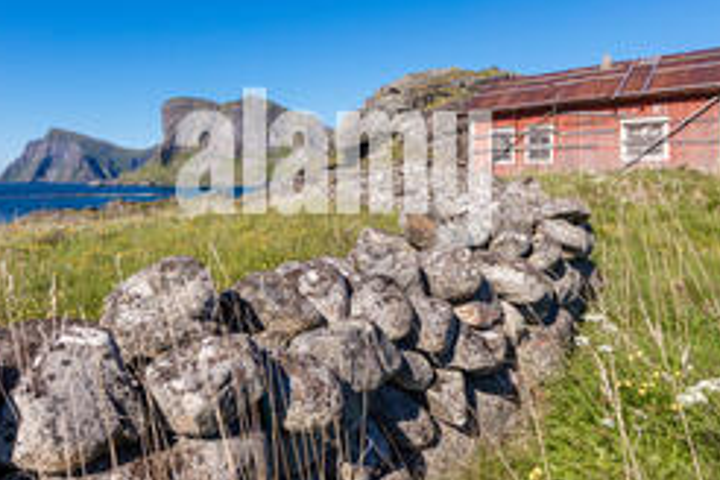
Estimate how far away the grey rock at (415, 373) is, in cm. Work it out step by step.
Endpoints: (415, 351), (415, 391)
Real size ~ 25.7 cm
Size in pixels = 391 - 351 = 40 px
Focal length ~ 450 px
Depth = focal length * real size / size in pixels = 450 * 25.7 / 40 = 289.1 cm
